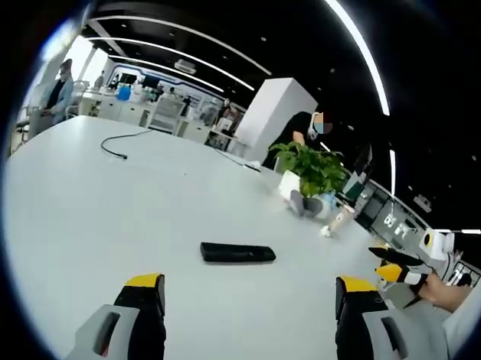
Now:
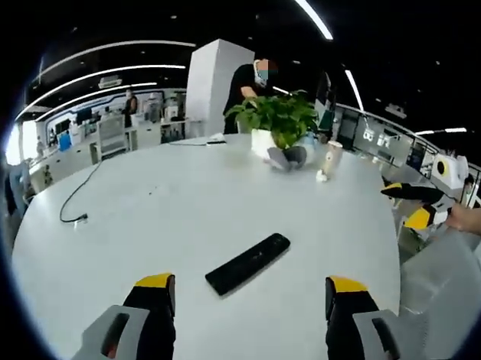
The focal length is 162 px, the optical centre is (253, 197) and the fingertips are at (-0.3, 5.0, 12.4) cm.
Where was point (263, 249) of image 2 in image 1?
[254, 252]
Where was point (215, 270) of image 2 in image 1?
[211, 243]
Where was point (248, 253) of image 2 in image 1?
[242, 247]
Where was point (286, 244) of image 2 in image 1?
[272, 258]
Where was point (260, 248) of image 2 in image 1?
[252, 249]
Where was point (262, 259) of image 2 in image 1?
[250, 257]
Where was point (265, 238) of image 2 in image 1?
[259, 246]
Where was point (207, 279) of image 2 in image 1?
[203, 245]
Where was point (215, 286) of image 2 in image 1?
[206, 253]
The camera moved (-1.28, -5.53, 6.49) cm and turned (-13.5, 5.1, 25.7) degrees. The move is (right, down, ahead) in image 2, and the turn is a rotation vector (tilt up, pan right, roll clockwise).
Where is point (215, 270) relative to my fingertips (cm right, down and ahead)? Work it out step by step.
In image 1: (211, 243)
Lens distortion: too large to triangulate
Depth ≈ 20.4 cm
Right of the camera ≈ -5.2 cm
Down from the camera ≈ 10.1 cm
Offset = (right, down, depth) − fingertips = (-5.2, 10.1, 20.4) − (-0.3, 5.0, 12.4) = (-4.9, 5.1, 8.0) cm
If I closed now, would that point be between the fingertips? no
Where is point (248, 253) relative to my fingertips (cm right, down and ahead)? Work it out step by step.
In image 1: (242, 247)
Lens distortion: small
Without the rotation = (242, 247) rotated by (13.5, -5.1, -25.7) degrees = (242, 212)
Parallax in y = 212 − 253 = -41 px
Pixels from centre = 212 − 197 = 15 px
Depth = (focal length × move down − pixels from centre × move ahead) ÷ parallax = (162 × (-5.53) − 15 × 6.49) ÷ (-41) = (-895.86 − 97.35) ÷ (-41) = -993.21 ÷ (-41) = 24.2 cm
Right of the camera ≈ -0.7 cm
Down from the camera ≈ 8.7 cm
Offset = (right, down, depth) − fingertips = (-0.7, 8.7, 24.2) − (-0.3, 5.0, 12.4) = (-0.4, 3.7, 11.8) cm
If I closed now, would that point be between the fingertips? no
